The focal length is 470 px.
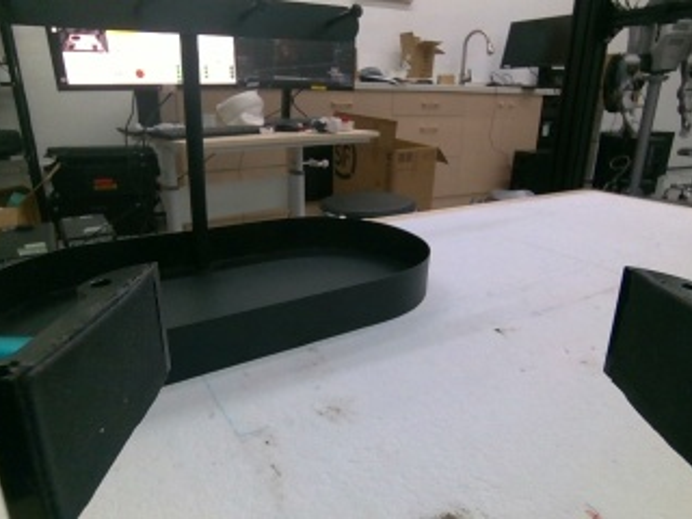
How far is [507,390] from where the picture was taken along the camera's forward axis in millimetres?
232

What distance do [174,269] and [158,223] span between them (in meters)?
2.542

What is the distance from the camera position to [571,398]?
0.739ft

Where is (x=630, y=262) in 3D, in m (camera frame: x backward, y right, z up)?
(-0.412, 0.249, -0.003)

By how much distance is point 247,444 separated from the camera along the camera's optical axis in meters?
0.193

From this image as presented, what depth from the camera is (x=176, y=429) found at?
0.658 ft

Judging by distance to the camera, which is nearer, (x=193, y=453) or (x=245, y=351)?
(x=193, y=453)

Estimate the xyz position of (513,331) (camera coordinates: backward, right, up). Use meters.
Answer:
(-0.288, 0.102, -0.044)

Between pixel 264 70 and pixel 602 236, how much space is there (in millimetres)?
1654

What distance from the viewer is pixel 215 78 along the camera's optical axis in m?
1.697

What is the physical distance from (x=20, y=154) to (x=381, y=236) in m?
2.690

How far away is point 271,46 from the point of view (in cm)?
183.4

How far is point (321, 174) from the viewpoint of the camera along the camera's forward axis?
9.005 ft

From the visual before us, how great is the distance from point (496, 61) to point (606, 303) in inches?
145.47

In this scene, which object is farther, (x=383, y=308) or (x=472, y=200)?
(x=472, y=200)

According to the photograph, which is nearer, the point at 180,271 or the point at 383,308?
the point at 383,308

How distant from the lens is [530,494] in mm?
171
